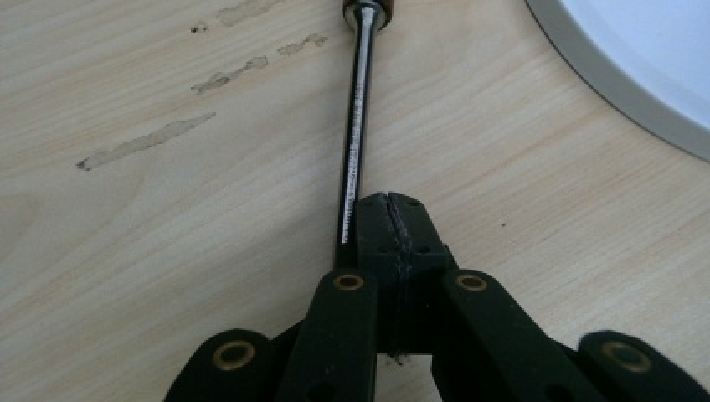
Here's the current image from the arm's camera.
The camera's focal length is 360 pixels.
viewer distance to the screwdriver seen at (355,133) - 12 cm
sensor-to-surface at (186,290) distance - 11 cm
sensor-to-surface at (25,216) distance - 12 cm
the surface at (493,156) distance from viewpoint - 12 cm
lens-to-surface at (451,268) distance - 8 cm
lens-to-surface at (389,233) distance - 8 cm
